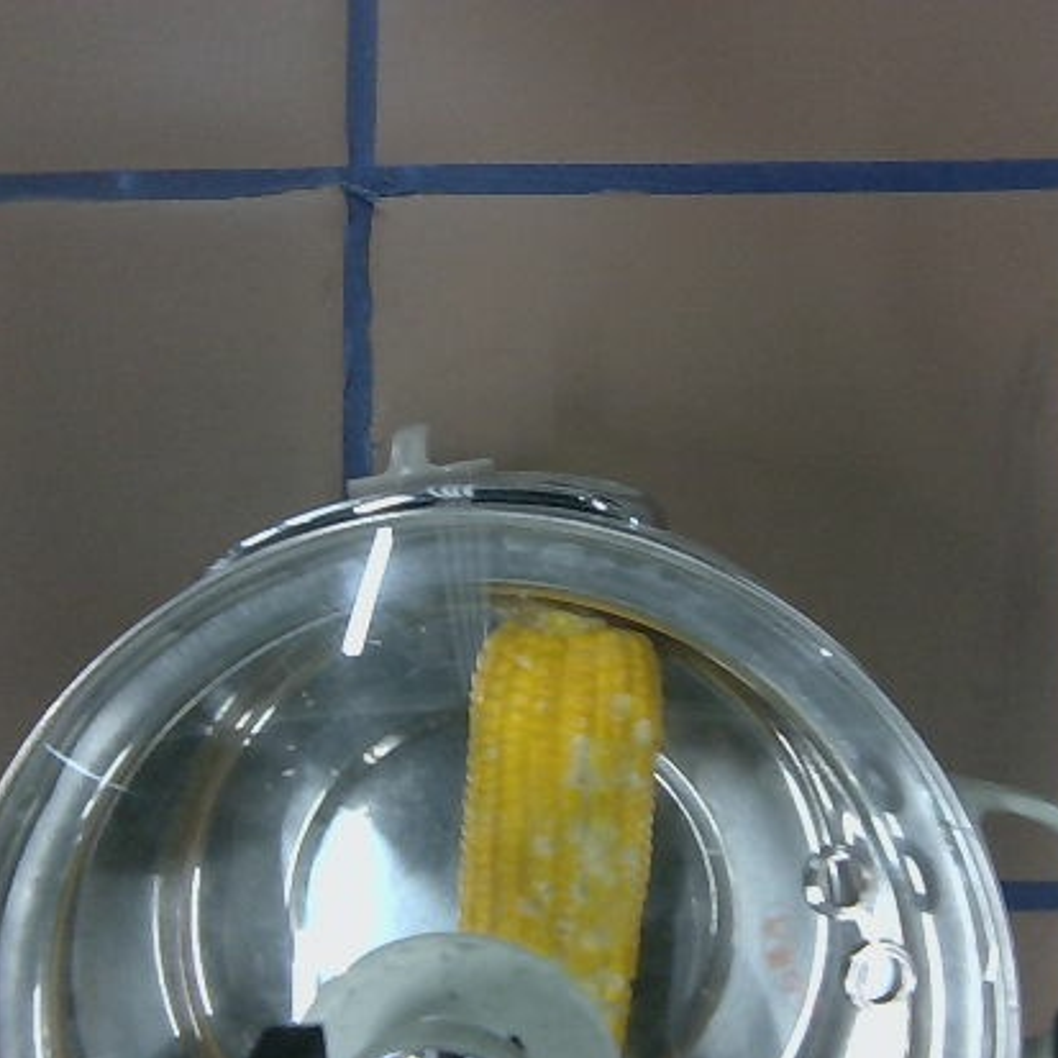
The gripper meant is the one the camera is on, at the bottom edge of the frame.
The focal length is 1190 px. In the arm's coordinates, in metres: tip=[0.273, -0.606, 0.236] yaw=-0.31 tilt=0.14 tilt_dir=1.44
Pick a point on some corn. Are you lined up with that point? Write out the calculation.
Corn: pixel (569, 690)
Spot straight below the gripper: (657, 844)
Gap right in the picture ≈ -0.021 m
Gap up in the picture ≈ 0.043 m
Picture right, in the arm's axes = (cos(yaw), sin(yaw)) = (cos(-0.31), sin(-0.31)) = (0.952, -0.305)
Picture up, in the arm's axes = (-sin(yaw), cos(yaw)) = (0.305, 0.952)
Move = gap right * picture right + gap up * picture up = -0.021 * (0.952, -0.305) + 0.043 * (0.305, 0.952) = (-0.007, 0.047) m
Target = tip + move = (0.273, -0.606) + (-0.007, 0.047) = (0.266, -0.559) m
Distance to move = sqrt((-0.007)^2 + 0.047^2) = 0.048 m
Lined up (within 0.02 m)? 0.048 >= 0.02, so no
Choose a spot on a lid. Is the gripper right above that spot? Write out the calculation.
Lid: pixel (226, 818)
Spot straight below the gripper: (657, 844)
Gap right in the picture ≈ -0.123 m
Gap up in the picture ≈ 0.007 m
Picture right, in the arm's axes = (cos(yaw), sin(yaw)) = (cos(-0.31), sin(-0.31)) = (0.952, -0.305)
Picture up, in the arm's axes = (-sin(yaw), cos(yaw)) = (0.305, 0.952)
Move = gap right * picture right + gap up * picture up = -0.123 * (0.952, -0.305) + 0.007 * (0.305, 0.952) = (-0.115, 0.044) m
Target = tip + move = (0.273, -0.606) + (-0.115, 0.044) = (0.158, -0.562) m
Distance to move = sqrt((-0.115)^2 + 0.044^2) = 0.123 m
Lined up (within 0.02 m)? 0.123 >= 0.02, so no
